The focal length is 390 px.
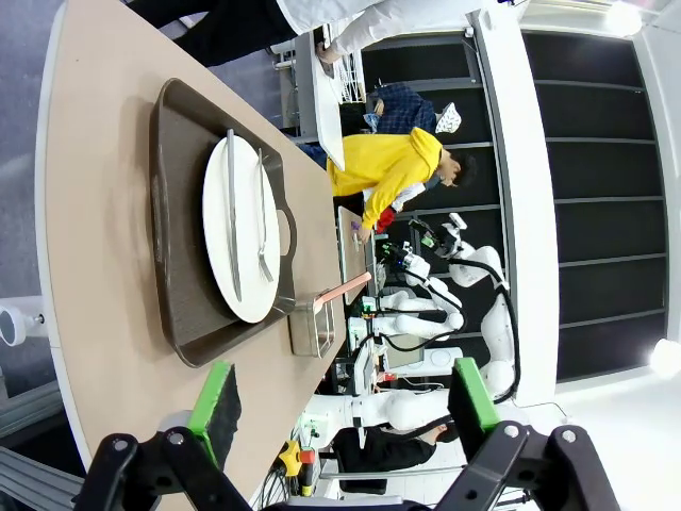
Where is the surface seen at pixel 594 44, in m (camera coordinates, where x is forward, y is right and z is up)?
(3.832, 3.470, 2.951)

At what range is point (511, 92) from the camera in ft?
13.773

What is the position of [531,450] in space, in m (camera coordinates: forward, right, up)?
(0.090, 0.054, -0.053)

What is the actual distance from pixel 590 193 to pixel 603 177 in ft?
1.003

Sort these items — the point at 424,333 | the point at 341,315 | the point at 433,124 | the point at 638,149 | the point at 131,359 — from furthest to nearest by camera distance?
the point at 638,149
the point at 433,124
the point at 424,333
the point at 341,315
the point at 131,359

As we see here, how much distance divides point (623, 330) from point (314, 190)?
4923mm

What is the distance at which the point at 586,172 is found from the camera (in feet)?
13.256

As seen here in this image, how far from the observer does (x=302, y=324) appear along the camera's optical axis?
2.370 feet

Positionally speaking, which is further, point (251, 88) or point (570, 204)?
point (570, 204)

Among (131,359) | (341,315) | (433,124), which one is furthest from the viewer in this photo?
(433,124)

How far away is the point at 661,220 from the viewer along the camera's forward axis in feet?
12.427

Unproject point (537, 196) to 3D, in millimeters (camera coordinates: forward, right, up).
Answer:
(4205, 2400, 785)

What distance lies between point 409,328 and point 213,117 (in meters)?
2.098

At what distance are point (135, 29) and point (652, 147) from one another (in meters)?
5.702

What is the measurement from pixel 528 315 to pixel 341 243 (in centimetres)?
317.1

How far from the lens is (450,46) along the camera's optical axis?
4576mm

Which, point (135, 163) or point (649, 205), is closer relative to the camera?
point (135, 163)

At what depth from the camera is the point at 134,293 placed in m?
0.304

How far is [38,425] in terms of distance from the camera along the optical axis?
25.47 inches

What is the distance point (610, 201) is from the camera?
13.064 ft

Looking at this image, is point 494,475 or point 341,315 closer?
point 494,475

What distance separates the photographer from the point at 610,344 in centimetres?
408.2

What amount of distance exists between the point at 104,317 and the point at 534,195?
4775 mm
